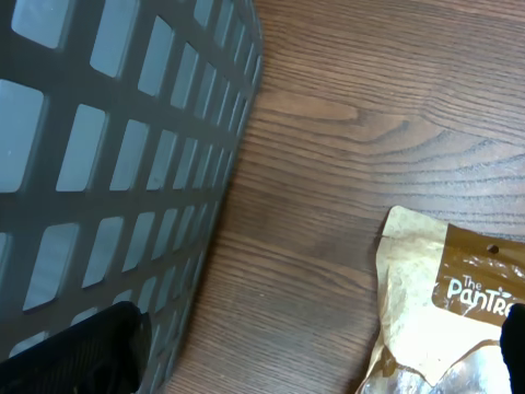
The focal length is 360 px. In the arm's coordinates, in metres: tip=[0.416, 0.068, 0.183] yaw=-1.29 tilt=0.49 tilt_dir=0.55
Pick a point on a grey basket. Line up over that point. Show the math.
Grey basket: at (112, 82)
Going straight down, the gripper lands at: (345, 245)
Gap right in the picture ≈ -0.066 m
Gap up in the picture ≈ 0.070 m
Picture right, in the arm's axes = (cos(yaw), sin(yaw)) = (cos(-1.29), sin(-1.29)) = (0.277, -0.961)
Picture up, in the arm's axes = (-sin(yaw), cos(yaw)) = (0.961, 0.277)
Move = gap right × picture right + gap up × picture up = -0.066 × (0.277, -0.961) + 0.070 × (0.961, 0.277) = (0.049, 0.083) m
New position = tip + move = (0.416, 0.068) + (0.049, 0.083) = (0.465, 0.151) m
Length of the move = √(0.049² + 0.083²) = 0.096 m
Lined up to begin with (within 0.02 m)? 0.096 ≥ 0.02, so no
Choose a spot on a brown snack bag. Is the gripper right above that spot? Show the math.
Brown snack bag: at (457, 274)
Going straight down, the gripper lands at: (345, 245)
Gap right in the picture ≈ 0.078 m
Gap up in the picture ≈ -0.015 m
Picture right, in the arm's axes = (cos(yaw), sin(yaw)) = (cos(-1.29), sin(-1.29)) = (0.277, -0.961)
Picture up, in the arm's axes = (-sin(yaw), cos(yaw)) = (0.961, 0.277)
Move = gap right × picture right + gap up × picture up = 0.078 × (0.277, -0.961) + (-0.015) × (0.961, 0.277) = (0.007, -0.079) m
New position = tip + move = (0.416, 0.068) + (0.007, -0.079) = (0.423, -0.011) m
Length of the move = √(0.007² + (-0.079)²) = 0.079 m
Lined up (within 0.02 m)? 0.079 ≥ 0.02, so no
